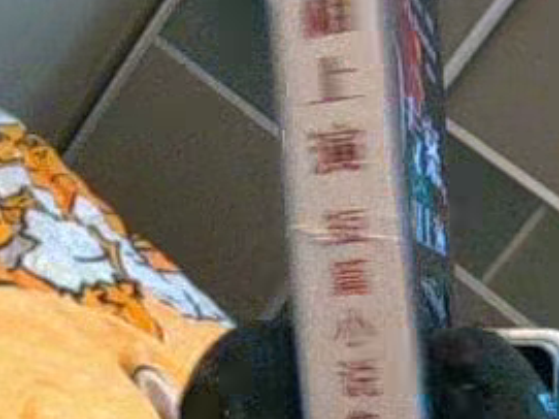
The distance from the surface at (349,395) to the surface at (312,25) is 3.1 centimetres.
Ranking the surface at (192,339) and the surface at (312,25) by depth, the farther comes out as the surface at (192,339).
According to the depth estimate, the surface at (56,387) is 53.7 centimetres from the camera.
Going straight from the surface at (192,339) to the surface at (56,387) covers 33.9 centimetres.
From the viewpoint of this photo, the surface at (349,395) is 6.5 centimetres away.
